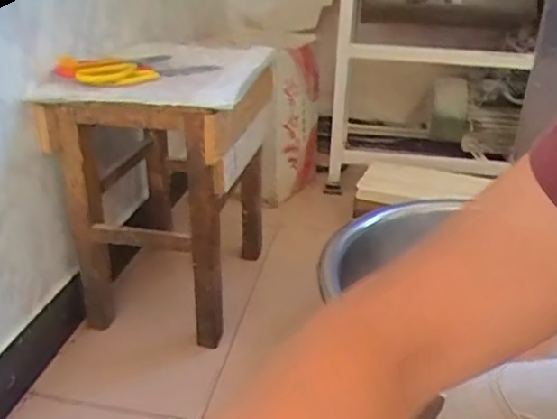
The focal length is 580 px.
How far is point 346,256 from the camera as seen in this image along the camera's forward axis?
934 mm

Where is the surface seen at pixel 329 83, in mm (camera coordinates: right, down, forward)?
(127, -314, 1454)

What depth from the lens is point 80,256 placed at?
919 millimetres

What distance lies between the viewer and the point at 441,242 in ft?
0.98

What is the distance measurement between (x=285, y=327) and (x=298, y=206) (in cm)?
47.2

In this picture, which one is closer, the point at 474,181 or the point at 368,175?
the point at 368,175

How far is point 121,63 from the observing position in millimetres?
856

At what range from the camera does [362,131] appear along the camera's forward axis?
1.67 meters

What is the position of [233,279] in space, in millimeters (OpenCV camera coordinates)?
(-90, 141, 1175)

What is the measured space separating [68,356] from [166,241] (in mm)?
236

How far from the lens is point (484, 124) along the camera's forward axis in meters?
1.47

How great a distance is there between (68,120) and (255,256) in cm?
51.0

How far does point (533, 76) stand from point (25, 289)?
1.09 meters

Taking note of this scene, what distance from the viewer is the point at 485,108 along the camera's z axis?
144.6 cm

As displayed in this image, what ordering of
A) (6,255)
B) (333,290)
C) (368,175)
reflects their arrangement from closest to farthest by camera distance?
(6,255) < (333,290) < (368,175)

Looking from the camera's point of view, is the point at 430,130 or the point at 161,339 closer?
the point at 161,339

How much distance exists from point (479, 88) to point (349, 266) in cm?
71.5

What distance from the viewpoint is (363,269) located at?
956 millimetres

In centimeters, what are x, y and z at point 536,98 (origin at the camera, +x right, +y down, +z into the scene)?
(57.4, -24.6, 129.5)

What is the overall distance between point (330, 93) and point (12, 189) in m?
0.88

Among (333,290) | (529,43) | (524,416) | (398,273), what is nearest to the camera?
(398,273)

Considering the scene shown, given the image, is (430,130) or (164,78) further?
(430,130)

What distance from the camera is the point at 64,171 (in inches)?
34.45
